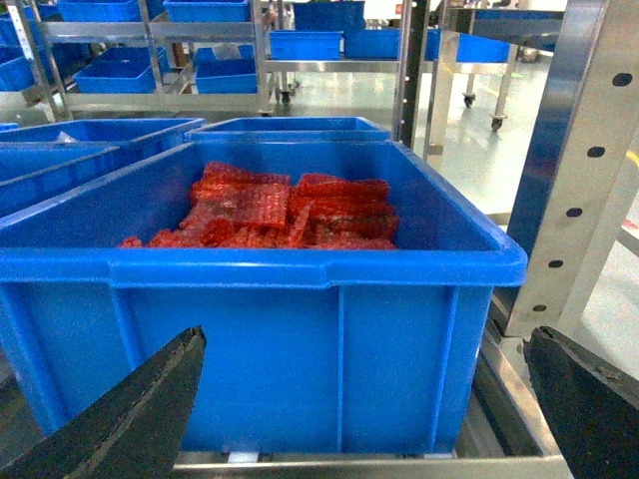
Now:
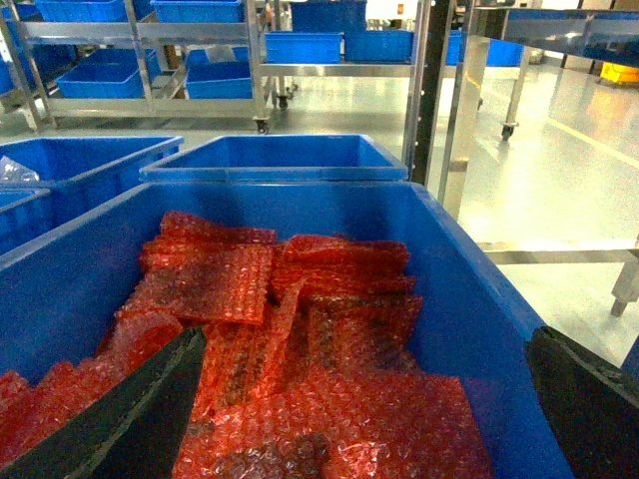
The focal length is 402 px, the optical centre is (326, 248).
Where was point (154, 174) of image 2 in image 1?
[197, 135]
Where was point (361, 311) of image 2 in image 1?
[354, 227]
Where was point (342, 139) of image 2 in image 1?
[341, 120]
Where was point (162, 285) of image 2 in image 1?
[210, 208]
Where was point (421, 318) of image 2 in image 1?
[397, 230]
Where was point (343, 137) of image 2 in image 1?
[342, 118]
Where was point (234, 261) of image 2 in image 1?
[261, 192]
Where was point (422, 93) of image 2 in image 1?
[406, 79]
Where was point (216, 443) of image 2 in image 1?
hidden
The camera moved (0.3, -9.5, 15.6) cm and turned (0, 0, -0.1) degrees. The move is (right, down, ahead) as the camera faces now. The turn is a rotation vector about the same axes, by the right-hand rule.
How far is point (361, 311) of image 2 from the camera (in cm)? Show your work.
Same point in image 1: (354, 227)
Lens distortion: small
Corrected for the turn = (354, 227) rotated by (0, 0, 0.1) degrees = (354, 227)
Disparity in y = 227 - 311 = -84 px
Pixels from centre = 227 - 248 = -21 px
Depth = (focal length * move down - pixels from centre * move ahead) / disparity = (402 * (-9.5) - (-21) * 15.6) / (-84) = (-3819 - (-327.6)) / (-84) = -3491.4 / (-84) = 41.6 cm
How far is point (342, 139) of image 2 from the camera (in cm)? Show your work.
Same point in image 1: (341, 120)
Lens distortion: small
Corrected for the turn = (341, 120) rotated by (0, 0, 0.1) degrees = (341, 120)
Disparity in y = 120 - 139 = -19 px
Pixels from centre = 120 - 248 = -128 px
Depth = (focal length * move down - pixels from centre * move ahead) / disparity = (402 * (-9.5) - (-128) * 15.6) / (-19) = (-3819 - (-1996.8)) / (-19) = -1822.2 / (-19) = 95.9 cm
